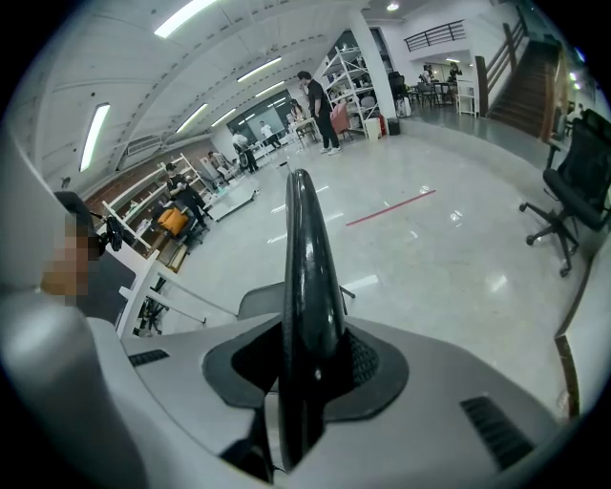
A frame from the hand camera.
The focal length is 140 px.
the surface at (335, 208) camera depth: 1.4 m
depth of the surface at (347, 223): 1.2 m
less depth (the surface at (386, 151) vs the surface at (357, 214)): The surface at (357, 214)
the surface at (269, 256) to the surface at (263, 308) depth separation: 0.8 m
measured depth of the surface at (253, 287): 1.2 m
